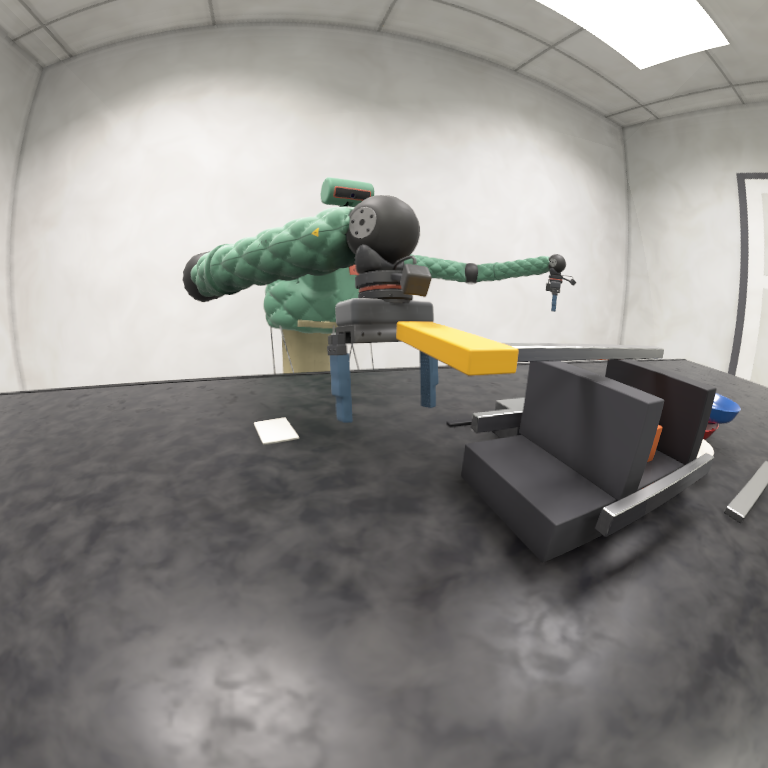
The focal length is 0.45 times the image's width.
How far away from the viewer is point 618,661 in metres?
0.16

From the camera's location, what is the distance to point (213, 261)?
52.7 centimetres

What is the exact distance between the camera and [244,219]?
1834mm

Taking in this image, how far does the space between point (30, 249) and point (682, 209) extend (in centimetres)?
523.8

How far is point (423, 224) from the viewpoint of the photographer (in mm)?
2160

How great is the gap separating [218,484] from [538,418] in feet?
1.39

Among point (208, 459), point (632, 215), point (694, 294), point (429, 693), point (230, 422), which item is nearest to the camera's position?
point (429, 693)

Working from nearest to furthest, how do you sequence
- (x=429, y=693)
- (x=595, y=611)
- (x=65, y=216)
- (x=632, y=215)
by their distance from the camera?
(x=429, y=693) → (x=595, y=611) → (x=65, y=216) → (x=632, y=215)

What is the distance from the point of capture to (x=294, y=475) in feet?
1.43

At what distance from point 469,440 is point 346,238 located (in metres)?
0.36

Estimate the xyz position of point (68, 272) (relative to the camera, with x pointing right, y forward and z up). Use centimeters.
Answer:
(-208.5, 153.1, 73.7)

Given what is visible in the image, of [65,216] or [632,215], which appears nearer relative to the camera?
[65,216]

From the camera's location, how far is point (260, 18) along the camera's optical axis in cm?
131.8

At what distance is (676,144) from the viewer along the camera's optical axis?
1.84 meters

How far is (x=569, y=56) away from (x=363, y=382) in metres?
2.99

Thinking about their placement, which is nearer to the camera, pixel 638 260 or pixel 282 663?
pixel 282 663

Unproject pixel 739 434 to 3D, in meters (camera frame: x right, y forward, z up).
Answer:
(0.872, 0.522, -0.124)

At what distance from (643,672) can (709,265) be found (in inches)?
132.35

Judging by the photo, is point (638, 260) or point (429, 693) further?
point (638, 260)

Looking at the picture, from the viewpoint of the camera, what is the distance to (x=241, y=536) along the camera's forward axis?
1.026 ft

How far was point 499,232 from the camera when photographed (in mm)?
2328

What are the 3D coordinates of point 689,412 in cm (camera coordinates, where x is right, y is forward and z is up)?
(41.1, 33.8, -3.8)

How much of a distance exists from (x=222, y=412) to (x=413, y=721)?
615 mm
